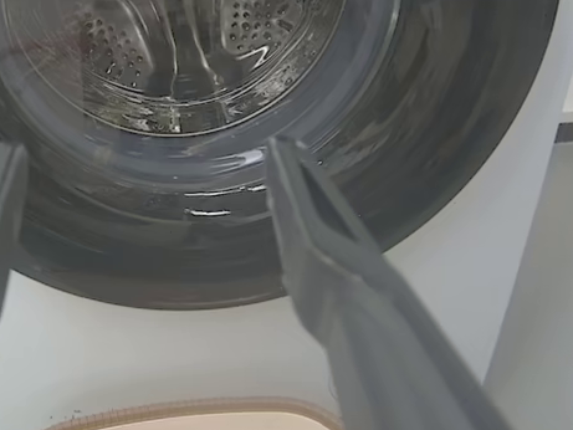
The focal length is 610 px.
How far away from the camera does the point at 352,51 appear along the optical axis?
0.497 meters

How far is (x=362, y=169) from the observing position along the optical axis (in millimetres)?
489

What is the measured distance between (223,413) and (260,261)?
0.146 meters

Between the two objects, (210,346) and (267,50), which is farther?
(210,346)

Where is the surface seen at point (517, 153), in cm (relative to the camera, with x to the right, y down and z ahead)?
(18.7, -5.3, 54.7)

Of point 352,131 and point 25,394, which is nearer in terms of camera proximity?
point 352,131

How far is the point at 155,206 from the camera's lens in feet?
1.569

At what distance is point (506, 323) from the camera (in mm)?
885

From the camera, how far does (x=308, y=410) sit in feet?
1.812

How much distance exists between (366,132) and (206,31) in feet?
0.481

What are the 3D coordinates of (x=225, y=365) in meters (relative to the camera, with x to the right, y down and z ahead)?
(-0.062, 0.146, 0.619)

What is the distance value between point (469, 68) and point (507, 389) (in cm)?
46.4

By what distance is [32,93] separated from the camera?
445 millimetres

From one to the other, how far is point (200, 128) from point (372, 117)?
14.2 cm

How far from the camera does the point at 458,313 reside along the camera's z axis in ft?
2.103

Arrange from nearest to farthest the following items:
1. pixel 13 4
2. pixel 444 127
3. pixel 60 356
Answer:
1. pixel 13 4
2. pixel 444 127
3. pixel 60 356

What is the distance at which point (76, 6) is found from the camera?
429 millimetres

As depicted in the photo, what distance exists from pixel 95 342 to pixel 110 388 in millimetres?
64

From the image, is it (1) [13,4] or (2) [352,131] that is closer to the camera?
(1) [13,4]

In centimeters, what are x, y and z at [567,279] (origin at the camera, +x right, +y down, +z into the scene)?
(38.8, 8.5, 97.1)

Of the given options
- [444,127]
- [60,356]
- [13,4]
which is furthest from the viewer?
[60,356]

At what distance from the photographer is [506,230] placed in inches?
23.39

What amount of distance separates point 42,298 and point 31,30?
24.1 centimetres
